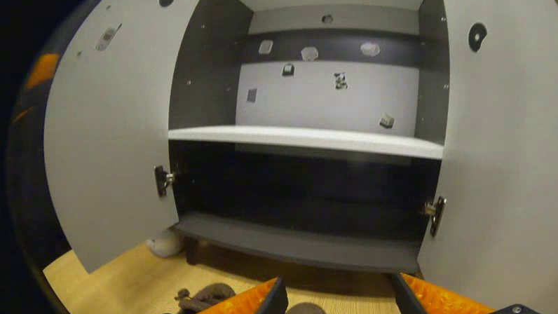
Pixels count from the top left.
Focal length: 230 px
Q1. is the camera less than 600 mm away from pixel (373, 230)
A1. yes

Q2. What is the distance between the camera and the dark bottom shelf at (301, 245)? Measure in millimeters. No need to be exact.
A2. 327 mm

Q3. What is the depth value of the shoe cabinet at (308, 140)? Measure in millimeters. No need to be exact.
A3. 286 mm

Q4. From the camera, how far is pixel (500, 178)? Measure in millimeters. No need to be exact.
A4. 114 mm

